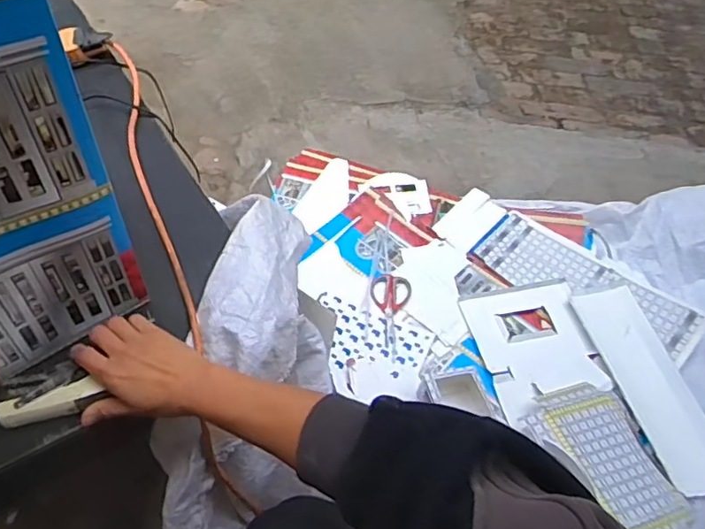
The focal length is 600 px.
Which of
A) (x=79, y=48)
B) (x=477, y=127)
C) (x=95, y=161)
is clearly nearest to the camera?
(x=95, y=161)

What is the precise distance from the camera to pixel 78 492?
99.4 cm

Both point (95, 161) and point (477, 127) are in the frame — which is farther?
point (477, 127)

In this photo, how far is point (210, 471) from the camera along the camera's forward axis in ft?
2.176

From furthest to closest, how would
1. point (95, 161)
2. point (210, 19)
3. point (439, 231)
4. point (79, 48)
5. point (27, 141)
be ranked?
point (210, 19)
point (439, 231)
point (79, 48)
point (95, 161)
point (27, 141)

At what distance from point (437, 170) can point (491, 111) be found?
12.49 inches

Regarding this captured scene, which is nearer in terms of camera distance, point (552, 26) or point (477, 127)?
point (477, 127)

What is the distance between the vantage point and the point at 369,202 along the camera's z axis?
1380mm

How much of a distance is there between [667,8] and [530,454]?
224.8 cm

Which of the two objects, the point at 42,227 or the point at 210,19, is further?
the point at 210,19

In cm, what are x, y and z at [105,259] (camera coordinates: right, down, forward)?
(-24.2, -0.5, 57.8)

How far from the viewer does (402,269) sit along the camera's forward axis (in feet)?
4.173

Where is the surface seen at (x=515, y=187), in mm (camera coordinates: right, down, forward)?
(380, -182, 1445)

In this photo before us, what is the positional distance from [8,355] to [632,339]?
1034 millimetres

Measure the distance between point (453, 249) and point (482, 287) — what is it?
0.110m

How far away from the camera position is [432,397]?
1.039m

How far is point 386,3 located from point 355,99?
0.588m

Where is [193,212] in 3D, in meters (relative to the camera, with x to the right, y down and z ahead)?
(-0.201, -0.065, 0.749)

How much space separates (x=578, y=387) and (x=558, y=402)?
0.229 feet

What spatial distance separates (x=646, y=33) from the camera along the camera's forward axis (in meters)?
2.007

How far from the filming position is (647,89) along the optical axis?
1742 millimetres

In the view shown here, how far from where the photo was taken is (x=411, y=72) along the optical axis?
174.8 cm

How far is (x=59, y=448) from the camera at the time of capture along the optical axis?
100.0 centimetres
